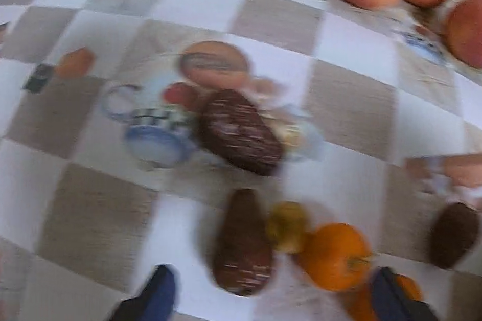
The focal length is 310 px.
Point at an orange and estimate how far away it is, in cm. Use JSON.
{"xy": [335, 257], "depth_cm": 14.7}
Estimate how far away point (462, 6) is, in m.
0.227
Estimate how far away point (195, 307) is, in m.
0.156
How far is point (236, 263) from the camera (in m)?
0.140
